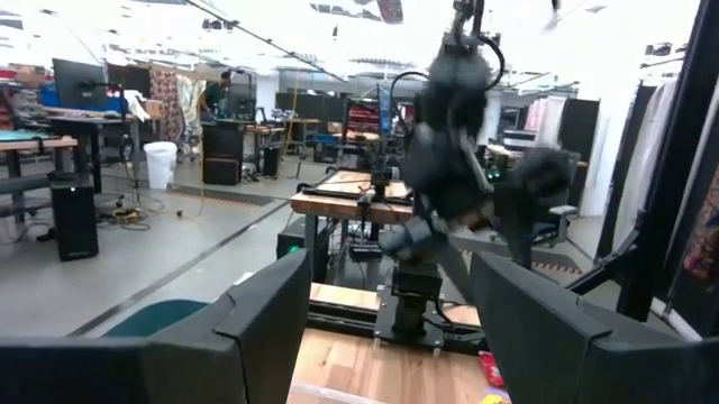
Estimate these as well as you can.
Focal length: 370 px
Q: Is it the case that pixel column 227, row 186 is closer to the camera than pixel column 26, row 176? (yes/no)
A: No
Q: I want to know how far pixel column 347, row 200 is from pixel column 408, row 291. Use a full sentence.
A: The distance separating pixel column 347, row 200 and pixel column 408, row 291 is roughly 1.15 m.
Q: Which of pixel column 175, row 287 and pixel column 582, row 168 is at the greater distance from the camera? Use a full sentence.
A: Between pixel column 582, row 168 and pixel column 175, row 287, the one that lies farther from the camera is pixel column 582, row 168.
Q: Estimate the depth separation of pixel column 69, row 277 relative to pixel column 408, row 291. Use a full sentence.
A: Relative to the camera, pixel column 69, row 277 is deeper than pixel column 408, row 291 by 1.87 m.
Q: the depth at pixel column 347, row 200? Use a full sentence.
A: The distance between the lens and pixel column 347, row 200 is 1.78 m.
